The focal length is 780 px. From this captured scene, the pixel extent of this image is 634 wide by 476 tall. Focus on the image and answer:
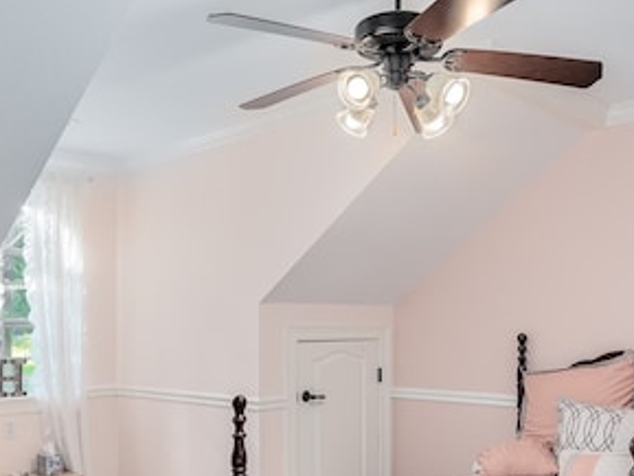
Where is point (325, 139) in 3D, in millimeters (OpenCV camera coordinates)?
(46, -480, 3935)

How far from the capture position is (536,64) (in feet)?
7.80

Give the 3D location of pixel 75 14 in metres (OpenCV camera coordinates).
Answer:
(-0.67, -0.62, 2.27)

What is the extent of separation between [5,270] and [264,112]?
6.57ft

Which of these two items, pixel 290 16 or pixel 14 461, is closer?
pixel 290 16

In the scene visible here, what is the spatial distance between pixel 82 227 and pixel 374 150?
2257 millimetres

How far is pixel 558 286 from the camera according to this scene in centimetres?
418

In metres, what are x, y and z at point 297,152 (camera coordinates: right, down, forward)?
(-0.10, -0.43, 4.06)

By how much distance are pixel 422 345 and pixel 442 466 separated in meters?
0.74

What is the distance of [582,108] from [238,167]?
1831 mm

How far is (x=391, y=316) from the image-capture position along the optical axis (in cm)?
490

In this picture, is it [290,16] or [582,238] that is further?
[582,238]

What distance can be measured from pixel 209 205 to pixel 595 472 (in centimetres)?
257

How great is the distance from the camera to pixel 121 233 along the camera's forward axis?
5.24 meters

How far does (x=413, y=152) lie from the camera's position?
3685 mm

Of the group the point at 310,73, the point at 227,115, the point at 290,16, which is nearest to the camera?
the point at 290,16

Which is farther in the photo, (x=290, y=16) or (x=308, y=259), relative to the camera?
(x=308, y=259)

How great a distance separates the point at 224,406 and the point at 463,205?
5.72ft

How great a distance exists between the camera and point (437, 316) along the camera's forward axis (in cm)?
469

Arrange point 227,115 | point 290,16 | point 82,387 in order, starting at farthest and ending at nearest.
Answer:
point 82,387
point 227,115
point 290,16

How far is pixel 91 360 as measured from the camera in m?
5.06

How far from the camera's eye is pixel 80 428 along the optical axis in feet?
15.8

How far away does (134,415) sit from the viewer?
16.4 ft
